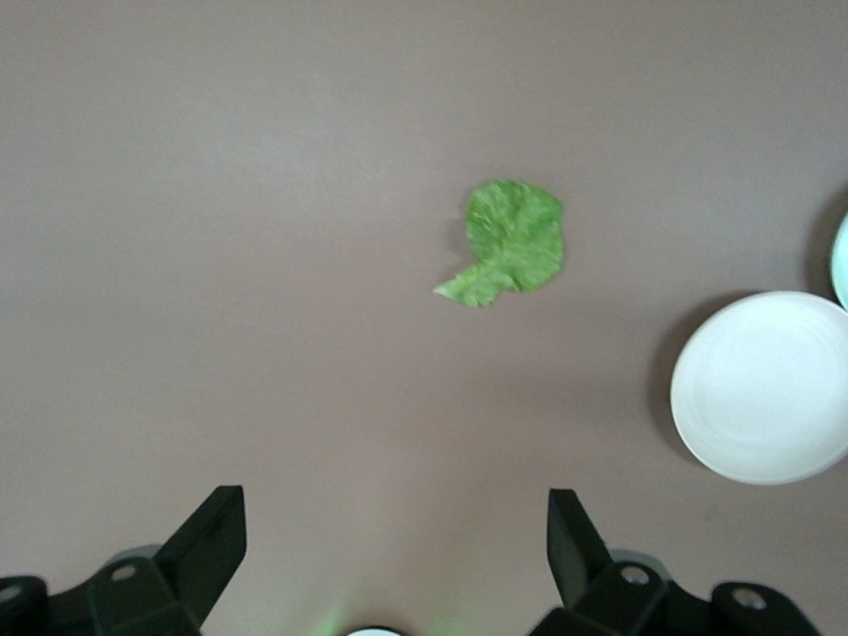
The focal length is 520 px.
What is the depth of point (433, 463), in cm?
65.5
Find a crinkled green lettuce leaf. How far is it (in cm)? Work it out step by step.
Position in the image: (513, 219)
Edge pixels: (489, 303), (532, 187)
Size in pixels = √((532 − 489)² + (303 − 187)²) = 124 px
Real size ≈ 14.2 cm
Depth = focal length × real size / size in pixels = 520 × 14.2 / 124 = 59.5 cm
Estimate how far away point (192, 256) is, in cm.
62.7
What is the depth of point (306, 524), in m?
0.68
